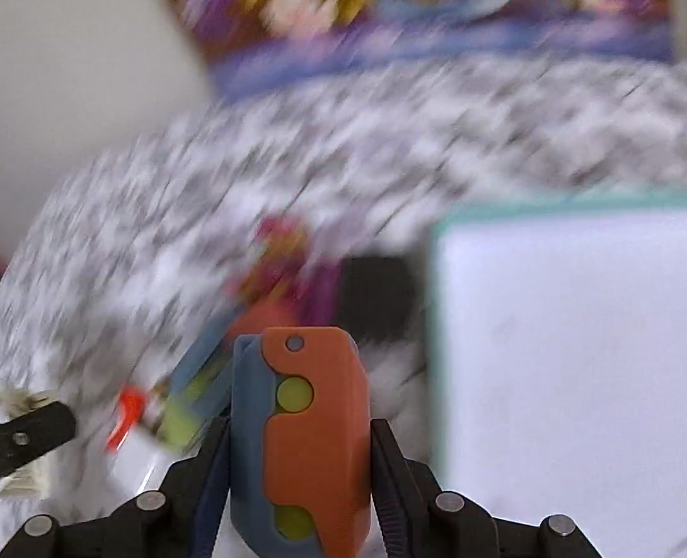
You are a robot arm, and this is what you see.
Question: Depth estimate for the spot at pixel (x=503, y=116), please. Use mm.
Answer: Approximately 301 millimeters

Question: farther from camera: the spot at pixel (x=178, y=168) than the black charger at (x=376, y=292)? (yes/no)
Answer: Yes

Question: For the log: distance between the black charger at (x=376, y=292) and the spot at pixel (x=364, y=147) (mm)?
Answer: Approximately 168 millimeters

Question: Is the spot at pixel (x=169, y=494) further back in the scene than the spot at pixel (x=364, y=147)? (yes/no)
Answer: No

Question: How far is the spot at pixel (x=52, y=385) from where the picture was taken (mm)?
Answer: Approximately 315 millimeters

Question: Relative to the camera, is the spot at pixel (x=59, y=438) farther off than the spot at pixel (x=225, y=551)? (yes/no)
Answer: No

Question: How far would I have to move to get from the spot at pixel (x=503, y=116) to the spot at pixel (x=52, y=385) in a straight line (mm)?
Answer: Approximately 515 millimeters

